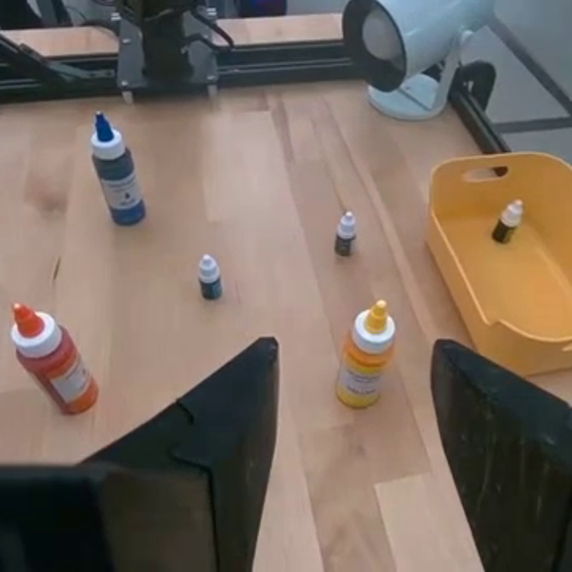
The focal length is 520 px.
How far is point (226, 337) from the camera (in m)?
0.44
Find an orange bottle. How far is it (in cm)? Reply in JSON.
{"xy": [45, 347], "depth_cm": 33.0}
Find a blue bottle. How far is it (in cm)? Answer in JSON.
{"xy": [112, 156], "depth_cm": 46.0}
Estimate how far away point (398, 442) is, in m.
0.39
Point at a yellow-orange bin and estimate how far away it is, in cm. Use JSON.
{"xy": [560, 293], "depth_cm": 48.4}
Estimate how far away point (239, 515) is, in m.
0.08
